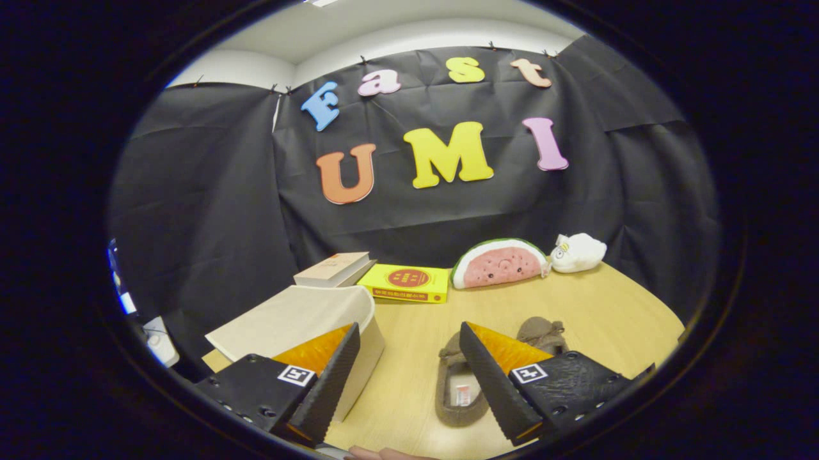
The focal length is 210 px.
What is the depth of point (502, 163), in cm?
79.5
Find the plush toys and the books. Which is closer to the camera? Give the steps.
Plush toys: at (524, 259), depth ≈ 54.4 cm
Books: at (377, 275), depth ≈ 62.0 cm
Compare the depths: 54.4 < 62.0
Closer to the camera: plush toys
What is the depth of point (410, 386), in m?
0.239
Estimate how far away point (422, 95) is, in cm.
79.8
